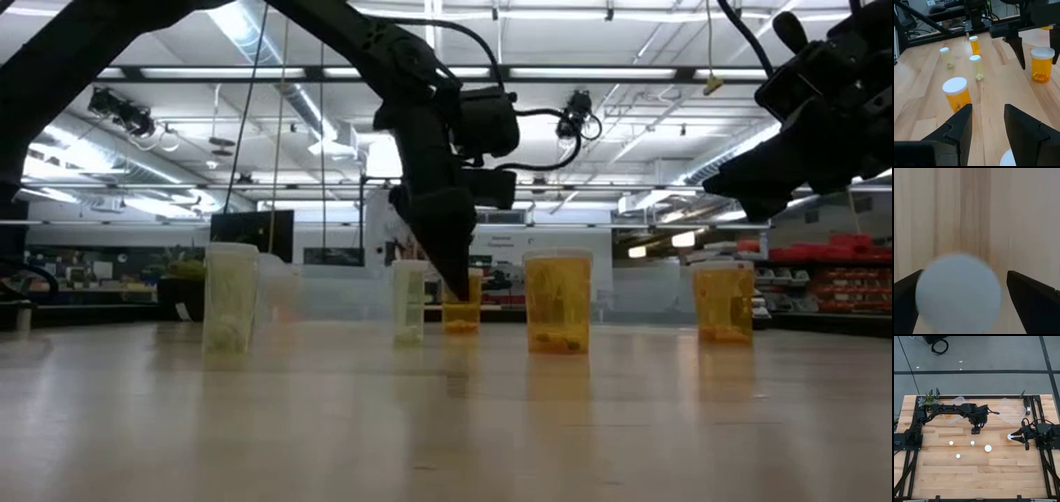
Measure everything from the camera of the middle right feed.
> how far sideways is the white cap at (957, 292) from the tool tip
Left by 0.009 m.
